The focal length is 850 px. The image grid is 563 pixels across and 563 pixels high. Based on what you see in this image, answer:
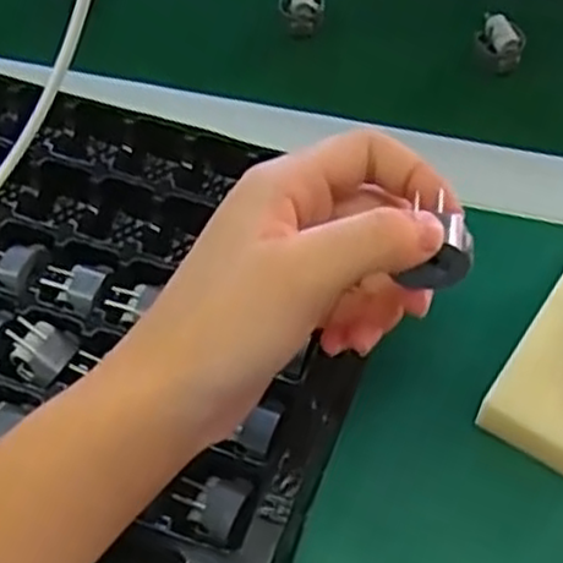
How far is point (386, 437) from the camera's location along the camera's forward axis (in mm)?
362

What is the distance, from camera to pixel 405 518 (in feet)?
1.134

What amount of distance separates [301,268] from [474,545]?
0.153 m

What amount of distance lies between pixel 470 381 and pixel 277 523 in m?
0.110

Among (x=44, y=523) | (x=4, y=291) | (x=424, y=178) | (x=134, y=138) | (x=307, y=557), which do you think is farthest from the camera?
(x=134, y=138)

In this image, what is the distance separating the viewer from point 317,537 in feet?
1.126

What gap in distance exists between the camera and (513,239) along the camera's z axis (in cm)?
39.4

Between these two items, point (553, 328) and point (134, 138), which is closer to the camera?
point (553, 328)

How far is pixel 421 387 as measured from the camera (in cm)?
37.1

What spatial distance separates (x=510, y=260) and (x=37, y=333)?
215 millimetres

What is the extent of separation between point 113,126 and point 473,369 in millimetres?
212

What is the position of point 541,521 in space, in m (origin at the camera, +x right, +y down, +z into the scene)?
(0.107, 0.098, 0.342)

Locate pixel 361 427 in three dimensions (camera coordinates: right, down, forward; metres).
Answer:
(0.035, 0.063, 0.366)

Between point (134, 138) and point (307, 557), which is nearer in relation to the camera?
point (307, 557)

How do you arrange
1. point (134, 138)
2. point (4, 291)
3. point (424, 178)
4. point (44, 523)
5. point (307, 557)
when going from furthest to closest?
point (134, 138), point (4, 291), point (307, 557), point (424, 178), point (44, 523)

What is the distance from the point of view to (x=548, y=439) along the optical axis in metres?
0.343

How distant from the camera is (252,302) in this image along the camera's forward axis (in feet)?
0.861

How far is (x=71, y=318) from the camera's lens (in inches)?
15.02

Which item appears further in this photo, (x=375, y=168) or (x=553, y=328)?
(x=553, y=328)

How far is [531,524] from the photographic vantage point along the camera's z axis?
0.342 m

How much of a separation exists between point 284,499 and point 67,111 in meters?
0.230

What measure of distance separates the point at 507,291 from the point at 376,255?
137 millimetres

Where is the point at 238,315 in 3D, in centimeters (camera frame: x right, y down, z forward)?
(-1.3, 1.0, 26.2)
